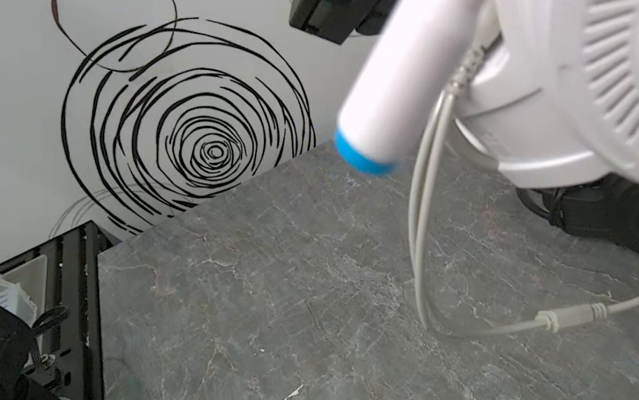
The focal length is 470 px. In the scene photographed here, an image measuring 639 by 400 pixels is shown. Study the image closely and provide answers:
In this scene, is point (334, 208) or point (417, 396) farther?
point (334, 208)

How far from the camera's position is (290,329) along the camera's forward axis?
45.8cm

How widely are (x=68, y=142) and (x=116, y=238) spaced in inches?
5.55

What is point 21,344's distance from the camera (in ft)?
1.28

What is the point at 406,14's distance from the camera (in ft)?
0.30

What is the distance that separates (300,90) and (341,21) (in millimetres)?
504

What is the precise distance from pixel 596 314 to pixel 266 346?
29.8 cm

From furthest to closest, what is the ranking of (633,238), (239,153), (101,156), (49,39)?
1. (239,153)
2. (101,156)
3. (49,39)
4. (633,238)

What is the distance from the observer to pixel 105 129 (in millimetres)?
662

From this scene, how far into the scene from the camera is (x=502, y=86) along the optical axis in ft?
0.37

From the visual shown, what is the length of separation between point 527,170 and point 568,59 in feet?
0.18

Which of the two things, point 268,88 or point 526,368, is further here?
point 268,88

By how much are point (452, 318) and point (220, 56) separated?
44.6 cm

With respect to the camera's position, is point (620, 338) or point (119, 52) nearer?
point (620, 338)

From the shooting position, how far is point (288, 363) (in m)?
0.43

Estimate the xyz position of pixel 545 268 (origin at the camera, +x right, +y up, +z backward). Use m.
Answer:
(0.214, -0.061, -0.409)

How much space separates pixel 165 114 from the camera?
0.68m

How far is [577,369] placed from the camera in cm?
33.0

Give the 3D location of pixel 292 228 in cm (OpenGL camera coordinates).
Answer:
(-2.7, -3.3, -56.9)

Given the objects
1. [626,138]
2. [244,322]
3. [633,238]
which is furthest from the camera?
[244,322]

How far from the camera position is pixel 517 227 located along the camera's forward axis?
0.46 m

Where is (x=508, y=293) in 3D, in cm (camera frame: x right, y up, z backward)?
(17.4, -8.0, -40.3)

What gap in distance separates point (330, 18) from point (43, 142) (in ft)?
1.77
